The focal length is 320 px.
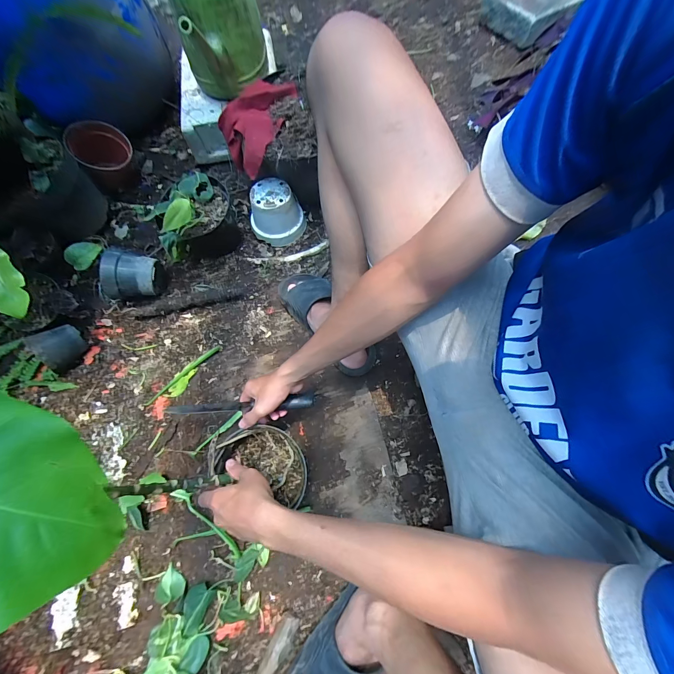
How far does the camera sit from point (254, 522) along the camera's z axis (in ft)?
1.19

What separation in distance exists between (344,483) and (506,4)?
1455mm

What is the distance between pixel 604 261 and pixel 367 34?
318 mm

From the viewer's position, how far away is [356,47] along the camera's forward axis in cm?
32.5

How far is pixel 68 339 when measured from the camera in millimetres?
675

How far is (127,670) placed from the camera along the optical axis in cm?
53.7

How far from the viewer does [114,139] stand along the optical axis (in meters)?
0.87

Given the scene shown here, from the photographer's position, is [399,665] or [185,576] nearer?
[399,665]

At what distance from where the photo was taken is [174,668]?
520 millimetres

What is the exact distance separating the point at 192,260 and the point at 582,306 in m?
0.82

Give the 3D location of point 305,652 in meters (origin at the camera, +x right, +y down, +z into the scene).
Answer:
(-0.051, 0.511, 0.513)

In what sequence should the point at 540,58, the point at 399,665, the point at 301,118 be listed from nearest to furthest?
the point at 399,665 → the point at 301,118 → the point at 540,58

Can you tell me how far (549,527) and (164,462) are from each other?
645mm

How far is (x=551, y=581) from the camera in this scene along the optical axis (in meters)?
0.23

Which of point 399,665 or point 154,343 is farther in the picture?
point 154,343

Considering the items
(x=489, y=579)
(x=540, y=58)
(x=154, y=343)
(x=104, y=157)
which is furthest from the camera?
(x=104, y=157)

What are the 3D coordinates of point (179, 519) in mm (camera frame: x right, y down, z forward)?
(-303, 349, 608)

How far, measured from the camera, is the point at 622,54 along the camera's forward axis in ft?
0.57

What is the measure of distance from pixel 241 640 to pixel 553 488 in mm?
581

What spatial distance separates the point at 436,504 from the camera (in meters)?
0.59

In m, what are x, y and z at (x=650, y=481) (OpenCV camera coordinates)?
(0.199, 0.092, 0.201)

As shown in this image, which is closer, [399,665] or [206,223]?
[399,665]

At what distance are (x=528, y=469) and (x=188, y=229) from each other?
0.74 m
